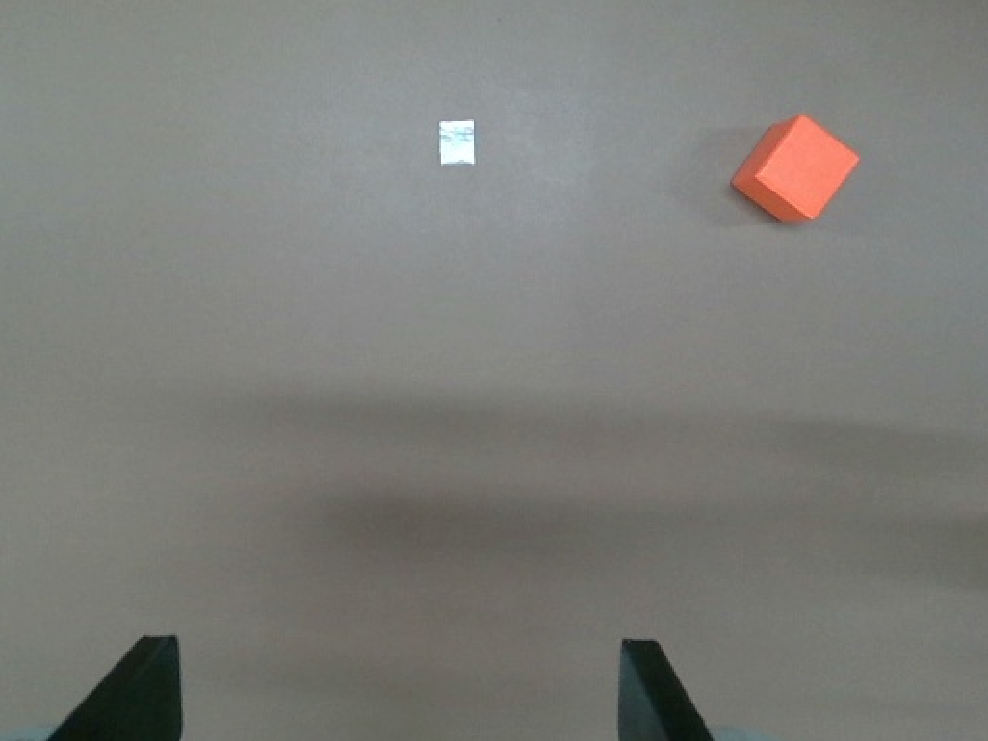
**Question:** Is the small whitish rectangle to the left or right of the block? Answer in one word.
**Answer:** Left

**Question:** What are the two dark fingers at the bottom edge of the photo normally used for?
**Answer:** They are normally used for gripping and picking up objects.

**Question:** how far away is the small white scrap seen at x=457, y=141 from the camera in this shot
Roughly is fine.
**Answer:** 53cm

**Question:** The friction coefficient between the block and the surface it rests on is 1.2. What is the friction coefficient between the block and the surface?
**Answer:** The friction coefficient between the block and the surface is 1.2.

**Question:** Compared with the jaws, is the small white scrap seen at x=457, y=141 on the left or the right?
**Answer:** Right

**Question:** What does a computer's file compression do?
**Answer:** It makes files take up less storage space by encoding their data more efficiently.

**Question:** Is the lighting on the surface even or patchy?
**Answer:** The lighting is patchy, with soft, dark shadow bands across the lower part of the surface.

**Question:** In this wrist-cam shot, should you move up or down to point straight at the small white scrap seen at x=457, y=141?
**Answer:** Up

